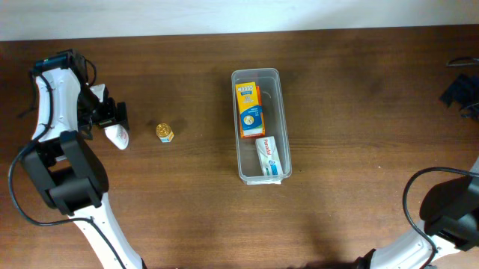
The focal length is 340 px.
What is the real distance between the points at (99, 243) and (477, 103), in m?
0.74
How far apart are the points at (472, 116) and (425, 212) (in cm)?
27.8
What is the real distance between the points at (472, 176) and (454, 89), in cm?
33.0
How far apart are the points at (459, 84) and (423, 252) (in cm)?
36.0
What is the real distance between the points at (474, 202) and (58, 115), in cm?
63.8
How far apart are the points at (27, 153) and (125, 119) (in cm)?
31.9
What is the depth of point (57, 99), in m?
0.60
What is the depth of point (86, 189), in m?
0.56
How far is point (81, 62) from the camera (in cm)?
78.5
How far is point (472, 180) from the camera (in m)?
0.44
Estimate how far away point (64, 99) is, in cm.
60.0
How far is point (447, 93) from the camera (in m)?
0.71
